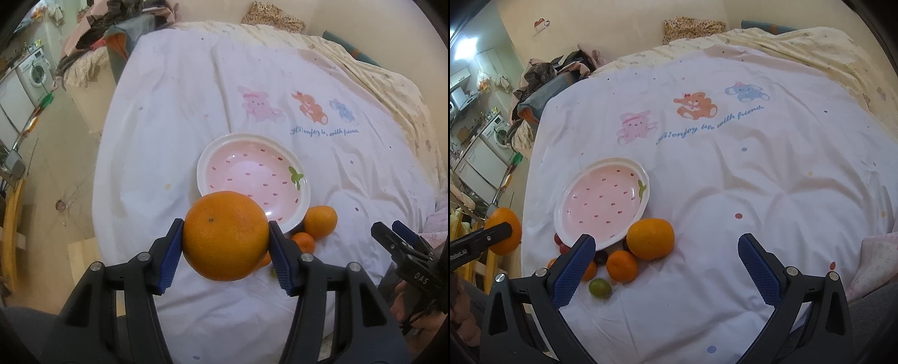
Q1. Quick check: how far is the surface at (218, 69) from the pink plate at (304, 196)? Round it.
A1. ~43 centimeters

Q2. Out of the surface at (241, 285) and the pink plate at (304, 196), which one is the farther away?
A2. the pink plate at (304, 196)

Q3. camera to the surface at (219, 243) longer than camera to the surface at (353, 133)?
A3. no

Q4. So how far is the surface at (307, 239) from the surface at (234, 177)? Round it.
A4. ~16 centimeters

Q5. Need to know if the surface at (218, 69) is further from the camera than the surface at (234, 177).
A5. yes

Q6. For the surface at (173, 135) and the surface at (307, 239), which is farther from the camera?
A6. the surface at (173, 135)

